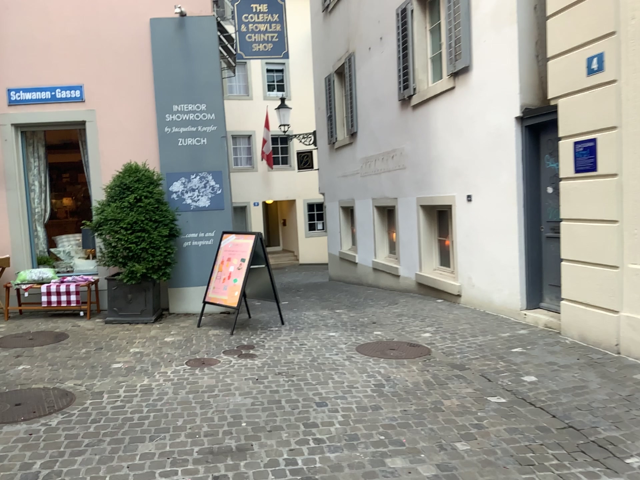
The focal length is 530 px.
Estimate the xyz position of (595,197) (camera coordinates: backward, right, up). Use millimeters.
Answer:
(-4758, 2498, 381)

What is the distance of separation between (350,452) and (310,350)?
2.05m

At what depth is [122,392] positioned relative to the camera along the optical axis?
12.4 ft

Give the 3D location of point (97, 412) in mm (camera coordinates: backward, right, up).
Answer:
(-3395, -1380, -1095)

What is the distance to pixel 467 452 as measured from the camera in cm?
287

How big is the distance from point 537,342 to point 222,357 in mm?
2881

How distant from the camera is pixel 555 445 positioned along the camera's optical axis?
296 centimetres

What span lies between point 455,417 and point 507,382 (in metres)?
0.82

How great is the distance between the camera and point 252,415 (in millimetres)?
3346

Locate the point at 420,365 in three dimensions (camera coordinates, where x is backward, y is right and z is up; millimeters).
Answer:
(-4418, 872, -1032)

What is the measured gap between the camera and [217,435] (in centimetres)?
306

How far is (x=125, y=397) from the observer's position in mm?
3666

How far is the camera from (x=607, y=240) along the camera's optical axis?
178 inches

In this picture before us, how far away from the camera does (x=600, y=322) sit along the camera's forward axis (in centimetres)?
461

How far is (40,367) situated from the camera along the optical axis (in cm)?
441
